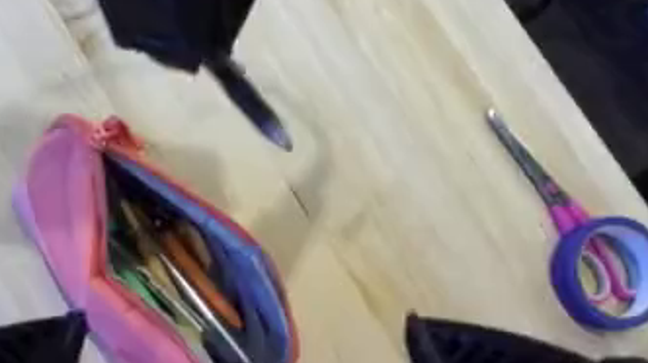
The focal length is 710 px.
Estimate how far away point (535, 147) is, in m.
0.654
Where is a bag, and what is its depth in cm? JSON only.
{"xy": [166, 276], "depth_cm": 48.2}
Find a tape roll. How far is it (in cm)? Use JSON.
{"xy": [617, 229], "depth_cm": 61.3}
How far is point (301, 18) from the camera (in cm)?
61.8
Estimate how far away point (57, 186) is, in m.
0.449
